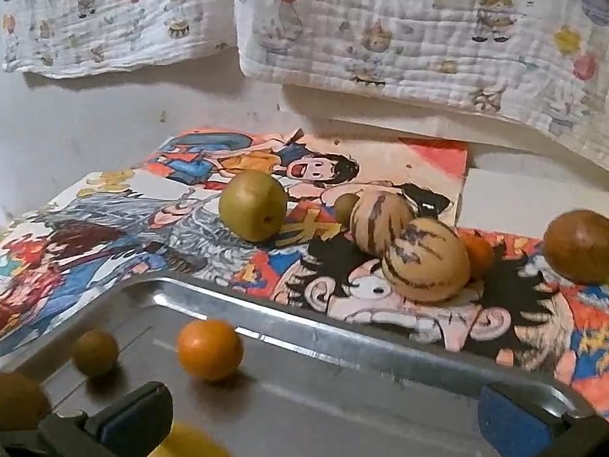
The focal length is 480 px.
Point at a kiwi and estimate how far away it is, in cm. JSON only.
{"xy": [2, 398], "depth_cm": 16.8}
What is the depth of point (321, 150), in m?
0.54
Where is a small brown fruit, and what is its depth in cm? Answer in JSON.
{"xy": [96, 352], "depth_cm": 23.8}
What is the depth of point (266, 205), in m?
0.35
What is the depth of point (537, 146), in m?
0.46
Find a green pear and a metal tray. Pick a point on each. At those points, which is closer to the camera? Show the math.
Green pear: at (252, 204), depth ≈ 34.5 cm
Metal tray: at (383, 361), depth ≈ 24.9 cm
Compare the depths: 24.9 < 34.5
Closer to the camera: metal tray
